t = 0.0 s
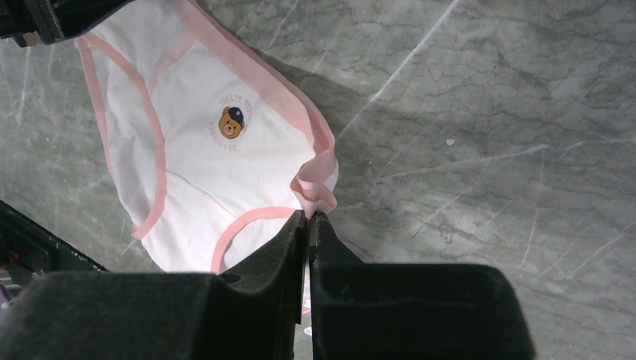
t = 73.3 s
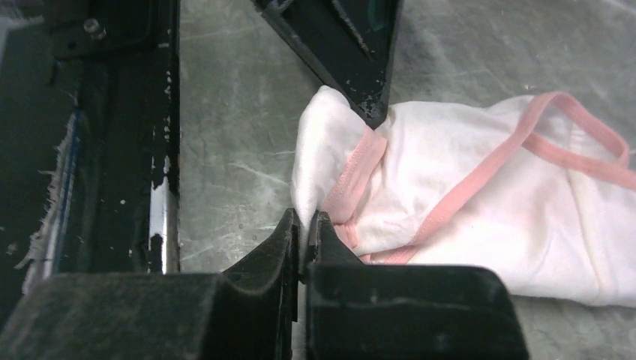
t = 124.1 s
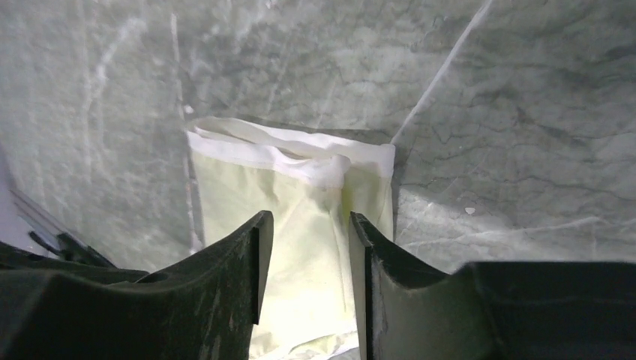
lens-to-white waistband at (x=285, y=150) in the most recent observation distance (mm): 200
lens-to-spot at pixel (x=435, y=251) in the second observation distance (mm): 148
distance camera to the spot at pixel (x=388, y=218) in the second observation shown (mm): 150
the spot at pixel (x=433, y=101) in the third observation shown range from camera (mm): 146
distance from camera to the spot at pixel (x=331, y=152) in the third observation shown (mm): 183
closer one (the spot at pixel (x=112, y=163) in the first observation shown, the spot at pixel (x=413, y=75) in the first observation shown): spot at pixel (x=413, y=75) in the first observation shown
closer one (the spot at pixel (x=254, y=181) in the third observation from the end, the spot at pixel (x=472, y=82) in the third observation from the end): spot at pixel (x=472, y=82) in the third observation from the end
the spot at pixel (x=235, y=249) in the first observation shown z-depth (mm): 264
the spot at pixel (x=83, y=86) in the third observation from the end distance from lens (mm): 287
